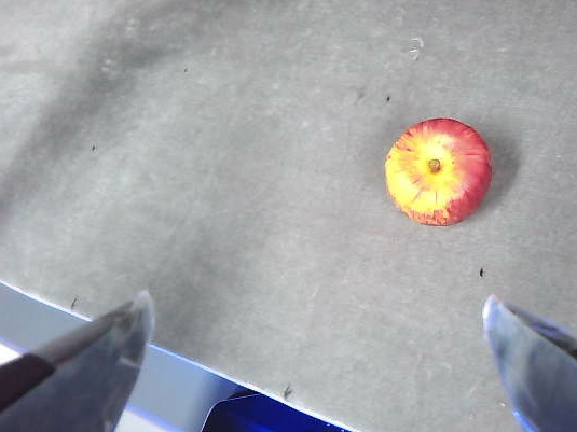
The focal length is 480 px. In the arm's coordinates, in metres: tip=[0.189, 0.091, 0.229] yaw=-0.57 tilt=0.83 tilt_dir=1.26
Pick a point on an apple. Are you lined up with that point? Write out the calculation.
Apple: pixel (440, 170)
Spot straight below the gripper: (409, 384)
Gap right in the picture ≈ 0.035 m
Gap up in the picture ≈ 0.125 m
Picture right, in the arm's axes = (cos(yaw), sin(yaw)) = (cos(-0.57), sin(-0.57)) = (0.842, -0.540)
Picture up, in the arm's axes = (-sin(yaw), cos(yaw)) = (0.540, 0.842)
Move = gap right × picture right + gap up × picture up = 0.035 × (0.842, -0.540) + 0.125 × (0.540, 0.842) = (0.097, 0.086) m
Target = tip + move = (0.189, 0.091) + (0.097, 0.086) = (0.286, 0.177) m
Distance to move = √(0.097² + 0.086²) = 0.130 m
Lined up (within 0.02 m)? 0.130 ≥ 0.02, so no
